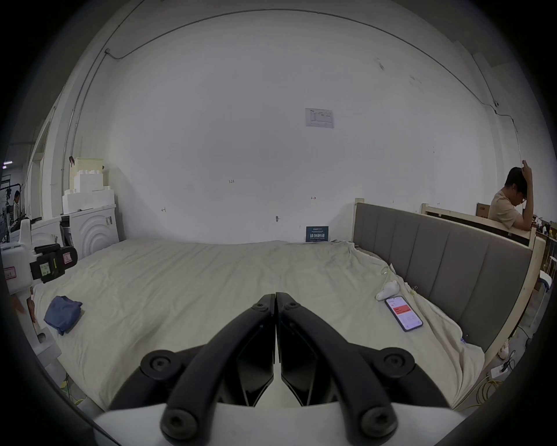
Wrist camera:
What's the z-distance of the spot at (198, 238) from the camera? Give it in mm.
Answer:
Its depth is about 1244 mm.
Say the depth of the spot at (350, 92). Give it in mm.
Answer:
The spot at (350, 92) sits about 1020 mm away.
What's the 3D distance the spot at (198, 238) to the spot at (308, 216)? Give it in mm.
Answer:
Best guess: 901 mm.
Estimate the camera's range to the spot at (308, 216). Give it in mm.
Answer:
It's roughly 1224 mm from the lens.
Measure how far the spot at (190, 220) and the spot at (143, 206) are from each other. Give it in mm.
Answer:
Estimated: 556 mm.
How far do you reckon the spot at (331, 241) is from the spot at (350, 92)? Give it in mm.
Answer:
I'd say 1278 mm.
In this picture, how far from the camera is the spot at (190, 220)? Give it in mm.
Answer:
The camera is 1218 mm from the spot at (190, 220).
